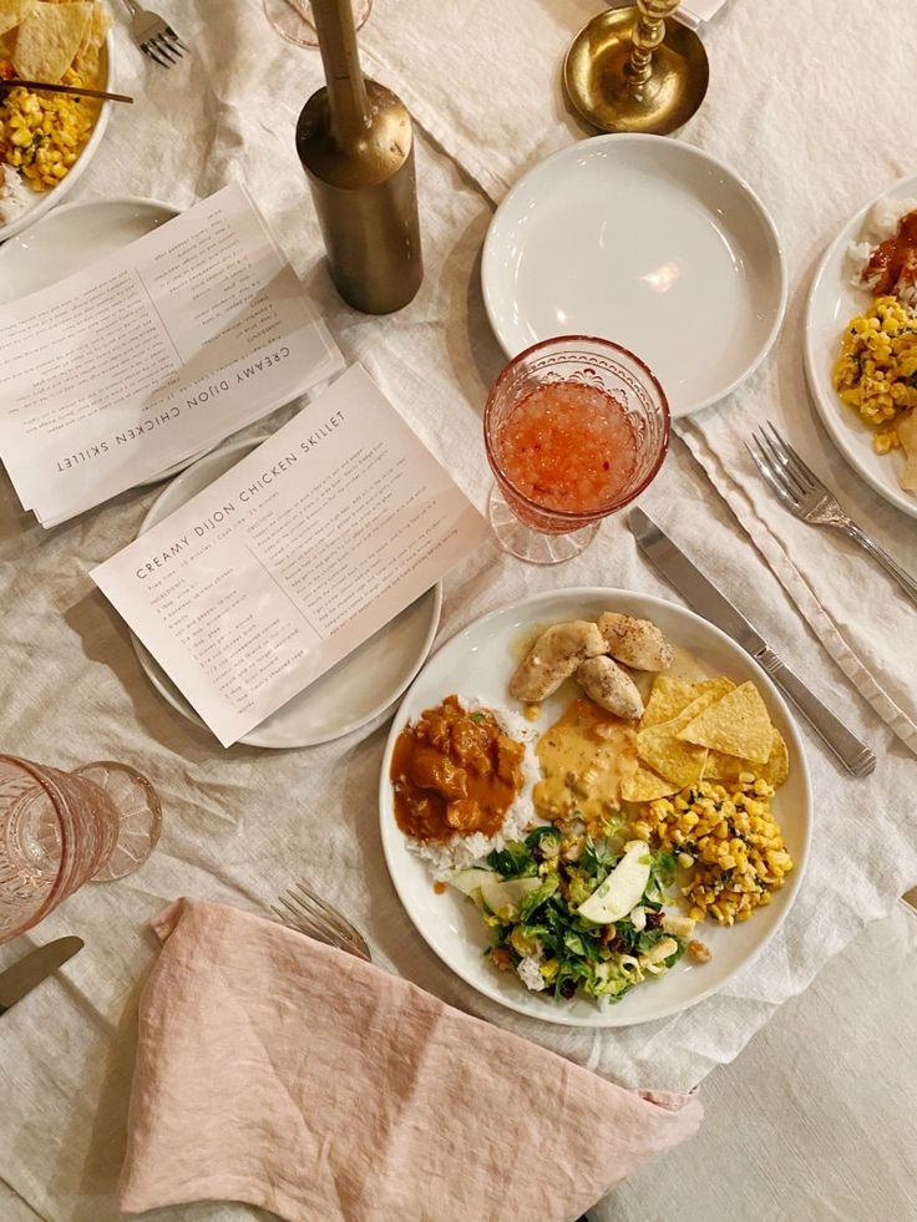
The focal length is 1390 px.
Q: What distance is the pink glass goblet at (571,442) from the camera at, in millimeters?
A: 843 mm
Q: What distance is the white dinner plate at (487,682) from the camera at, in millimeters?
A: 856 mm
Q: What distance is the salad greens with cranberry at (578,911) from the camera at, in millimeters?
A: 805 mm
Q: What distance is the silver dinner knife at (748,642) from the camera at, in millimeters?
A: 861 mm
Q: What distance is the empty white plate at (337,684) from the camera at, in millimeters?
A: 856 mm
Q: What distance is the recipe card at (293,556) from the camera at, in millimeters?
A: 860 mm
